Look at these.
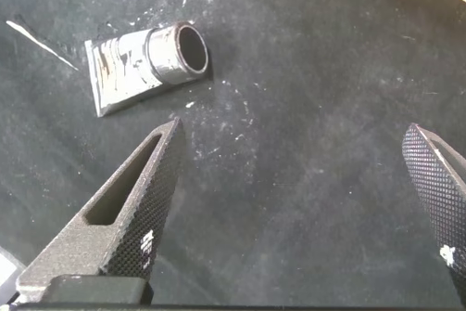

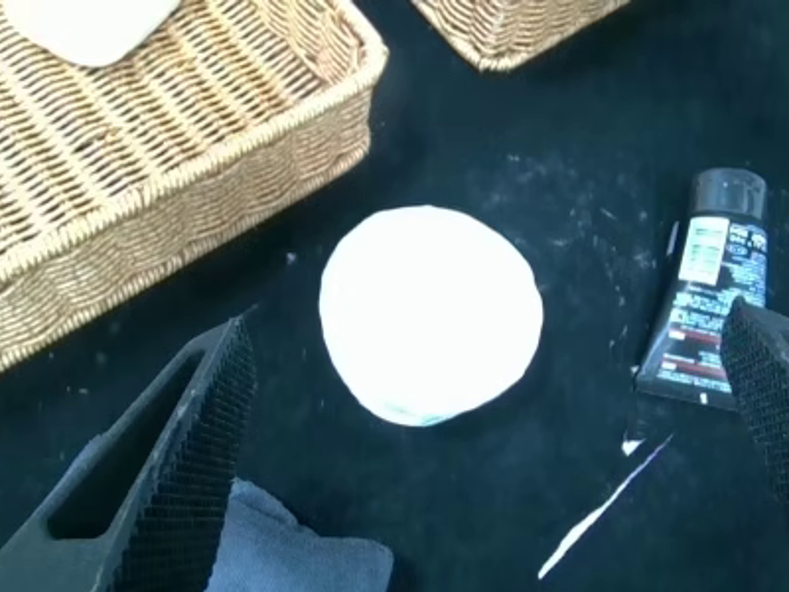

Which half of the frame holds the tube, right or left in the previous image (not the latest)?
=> Left
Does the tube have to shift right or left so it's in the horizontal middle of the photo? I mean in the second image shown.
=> Left
